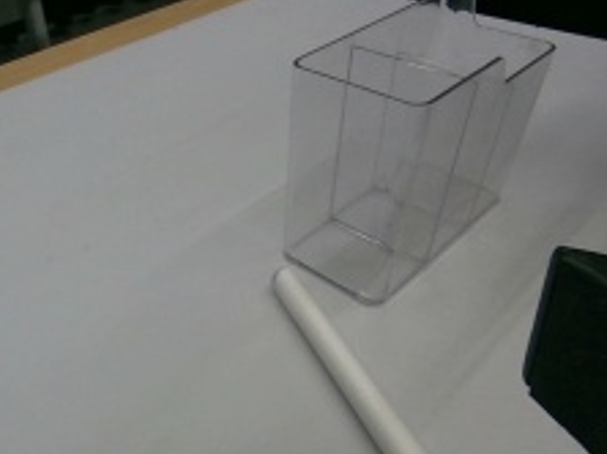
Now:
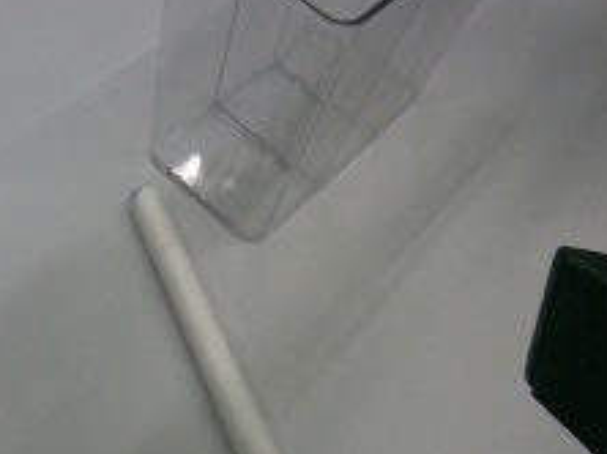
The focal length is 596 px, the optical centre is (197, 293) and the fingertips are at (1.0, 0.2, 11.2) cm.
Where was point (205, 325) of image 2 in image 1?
[344, 357]
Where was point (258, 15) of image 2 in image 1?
[355, 158]
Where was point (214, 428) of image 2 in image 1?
[361, 437]
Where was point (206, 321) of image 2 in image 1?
[345, 353]
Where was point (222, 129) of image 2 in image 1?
[339, 233]
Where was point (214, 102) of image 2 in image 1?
[330, 216]
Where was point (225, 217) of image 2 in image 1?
[350, 289]
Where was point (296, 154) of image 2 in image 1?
[398, 243]
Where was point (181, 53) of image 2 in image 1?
[302, 186]
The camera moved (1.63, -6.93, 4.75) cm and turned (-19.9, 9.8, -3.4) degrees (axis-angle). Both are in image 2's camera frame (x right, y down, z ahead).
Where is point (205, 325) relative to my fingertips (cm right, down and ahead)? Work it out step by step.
Same point in image 1: (344, 357)
Lens distortion: small
With the camera's turn undone = (344, 357) rotated by (19.9, -9.8, 3.4) degrees = (243, 153)
Shift in y = 153 - 325 = -172 px
Pixels from centre = 153 - 293 = -140 px
Depth = (focal length * move down - pixels from centre * move ahead) / shift = (596 * (-6.93) - (-140) * 4.75) / (-172) = (-4130.28 - (-665)) / (-172) = -3465.28 / (-172) = 20.1 cm
Right of the camera = (x - centre x) * depth / focal length = (205 - 197) * 20.1 / 596 = 0.3 cm
Down from the camera = (y - centre y) * depth / focal length = (325 - 293) * 20.1 / 596 = 1.1 cm
From the fingertips = (right, down, depth) - fingertips = (0.3, 1.1, 20.1) - (1.0, 0.2, 11.2) = (-0.7, 0.9, 8.9) cm
Between the fingers? no
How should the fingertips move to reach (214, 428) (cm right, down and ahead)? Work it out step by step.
Same point in image 1: (361, 437)
Lens distortion: small
With the camera's turn undone = (361, 437) rotated by (19.9, -9.8, 3.4) degrees = (250, 232)
Shift in y = 232 - 428 = -196 px
Pixels from centre = 232 - 293 = -61 px
Depth = (focal length * move down - pixels from centre * move ahead) / shift = (596 * (-6.93) - (-61) * 4.75) / (-196) = (-4130.28 - (-289.75)) / (-196) = -3840.53 / (-196) = 19.6 cm
Right of the camera = (x - centre x) * depth / focal length = (214 - 197) * 19.6 / 596 = 0.6 cm
Down from the camera = (y - centre y) * depth / focal length = (428 - 293) * 19.6 / 596 = 4.4 cm
From the fingertips = (right, down, depth) - fingertips = (0.6, 4.4, 19.6) - (1.0, 0.2, 11.2) = (-0.4, 4.2, 8.4) cm
Between the fingers? no
